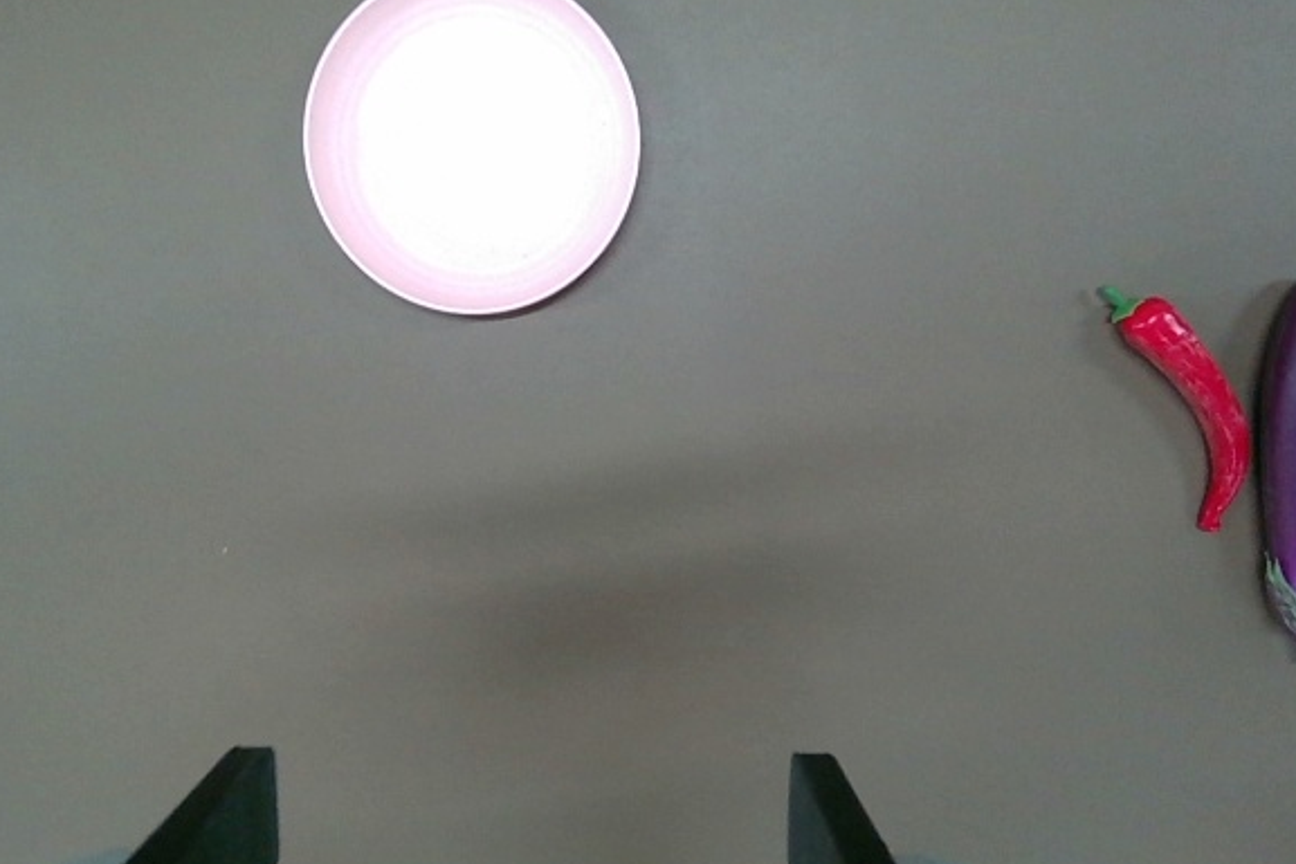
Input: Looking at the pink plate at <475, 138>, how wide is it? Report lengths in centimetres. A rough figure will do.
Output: 20 centimetres.
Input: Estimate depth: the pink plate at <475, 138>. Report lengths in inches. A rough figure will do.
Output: 21 inches.
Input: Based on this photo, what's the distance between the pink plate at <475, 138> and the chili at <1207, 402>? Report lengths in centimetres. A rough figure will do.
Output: 47 centimetres.
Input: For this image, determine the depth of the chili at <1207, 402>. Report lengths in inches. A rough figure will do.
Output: 21 inches.
